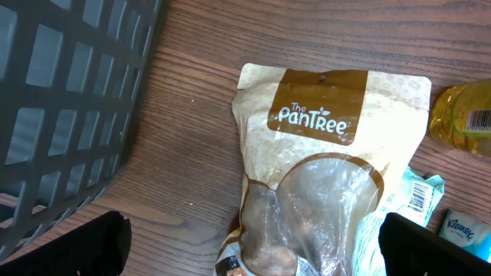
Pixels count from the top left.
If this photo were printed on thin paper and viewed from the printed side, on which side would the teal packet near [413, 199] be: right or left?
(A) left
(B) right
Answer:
(B) right
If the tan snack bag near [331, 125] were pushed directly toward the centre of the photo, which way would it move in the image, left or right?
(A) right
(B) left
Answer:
(B) left
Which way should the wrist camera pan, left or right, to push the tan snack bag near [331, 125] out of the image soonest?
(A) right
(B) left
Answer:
(B) left
